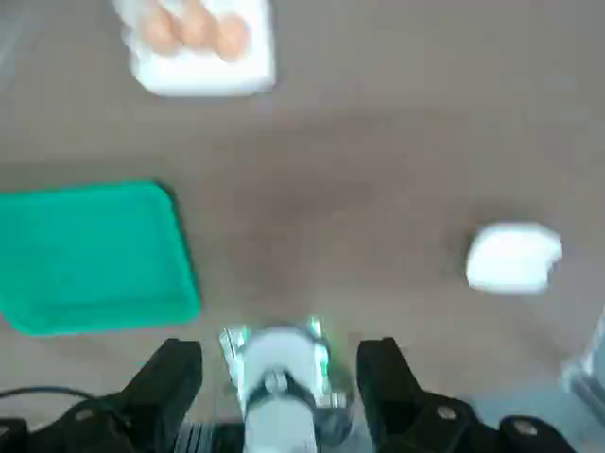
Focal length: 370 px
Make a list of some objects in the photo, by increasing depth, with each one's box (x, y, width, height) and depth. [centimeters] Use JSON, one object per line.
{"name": "brown egg", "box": [141, 5, 38, 50], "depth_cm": 42.9}
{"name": "brown egg", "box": [180, 0, 36, 48], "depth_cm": 43.1}
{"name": "brown egg", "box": [215, 14, 35, 47], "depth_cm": 44.0}
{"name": "white object", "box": [114, 0, 162, 96], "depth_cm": 46.1}
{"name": "green plastic tray", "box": [0, 181, 199, 154], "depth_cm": 59.7}
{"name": "white object", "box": [466, 223, 96, 71], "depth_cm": 61.5}

